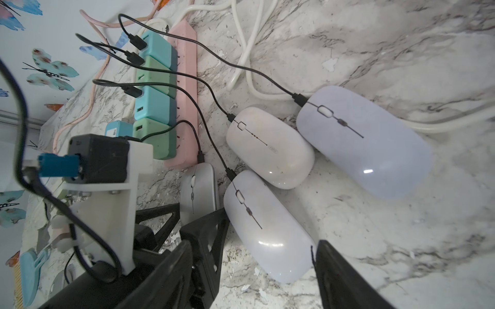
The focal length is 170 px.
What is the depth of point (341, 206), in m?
0.162
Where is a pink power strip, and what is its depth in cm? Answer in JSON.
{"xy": [184, 80], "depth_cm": 25.5}
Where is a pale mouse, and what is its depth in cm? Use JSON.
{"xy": [367, 141], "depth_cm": 14.2}
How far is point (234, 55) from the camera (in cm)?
25.5
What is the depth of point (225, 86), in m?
0.252
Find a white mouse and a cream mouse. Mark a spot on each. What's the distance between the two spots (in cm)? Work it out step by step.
White mouse: at (262, 227), depth ≈ 16.6 cm
Cream mouse: at (268, 147), depth ≈ 17.4 cm
Gap across the image ≈ 7.2 cm
Depth gap = 17.4 - 16.6 = 0.8 cm
Total distance = √(gap across the image² + depth gap²) = √(7.2² + 0.8²) = 7.2 cm
